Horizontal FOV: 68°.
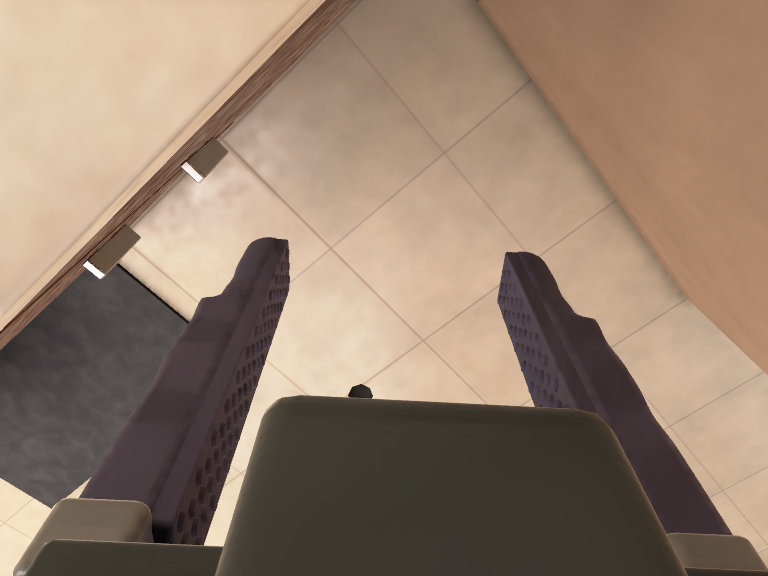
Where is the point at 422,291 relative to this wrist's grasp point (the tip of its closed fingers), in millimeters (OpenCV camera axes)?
(79, 13, 1045)

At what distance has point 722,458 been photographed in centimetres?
145.3

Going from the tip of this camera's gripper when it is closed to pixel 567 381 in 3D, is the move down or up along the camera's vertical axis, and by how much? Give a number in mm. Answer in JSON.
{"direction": "down", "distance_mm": 23}

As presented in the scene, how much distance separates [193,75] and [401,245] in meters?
1.014

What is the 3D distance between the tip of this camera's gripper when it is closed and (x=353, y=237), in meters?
0.992

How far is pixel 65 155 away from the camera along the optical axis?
6.42 inches

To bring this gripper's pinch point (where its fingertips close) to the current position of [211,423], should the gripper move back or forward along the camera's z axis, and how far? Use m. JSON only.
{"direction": "back", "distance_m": 0.075}

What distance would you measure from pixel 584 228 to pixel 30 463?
4.670 ft

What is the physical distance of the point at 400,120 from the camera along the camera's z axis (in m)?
1.049

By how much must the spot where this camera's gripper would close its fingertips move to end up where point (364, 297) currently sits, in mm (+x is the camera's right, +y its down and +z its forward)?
(-45, 26, 1049)

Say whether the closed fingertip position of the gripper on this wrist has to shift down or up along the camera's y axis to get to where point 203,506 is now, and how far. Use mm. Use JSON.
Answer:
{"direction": "down", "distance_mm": 40}

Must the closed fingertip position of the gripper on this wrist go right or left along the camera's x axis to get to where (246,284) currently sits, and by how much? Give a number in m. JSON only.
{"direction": "left", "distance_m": 0.036}

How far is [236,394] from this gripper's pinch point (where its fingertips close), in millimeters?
74

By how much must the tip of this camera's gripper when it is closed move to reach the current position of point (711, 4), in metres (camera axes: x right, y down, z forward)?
(0.166, -0.142, 0.124)

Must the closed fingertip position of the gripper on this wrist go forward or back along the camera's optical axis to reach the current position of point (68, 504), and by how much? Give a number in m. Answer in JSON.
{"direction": "back", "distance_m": 0.095}

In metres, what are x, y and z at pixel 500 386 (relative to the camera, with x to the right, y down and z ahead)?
(0.275, 0.233, 1.334)

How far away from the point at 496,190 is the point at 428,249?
180 mm

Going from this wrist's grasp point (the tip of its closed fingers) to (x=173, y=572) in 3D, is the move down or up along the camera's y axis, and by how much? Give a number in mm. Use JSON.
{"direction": "down", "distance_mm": 34}

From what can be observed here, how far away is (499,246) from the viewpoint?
1.169m

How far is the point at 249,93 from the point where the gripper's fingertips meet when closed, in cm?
33.3
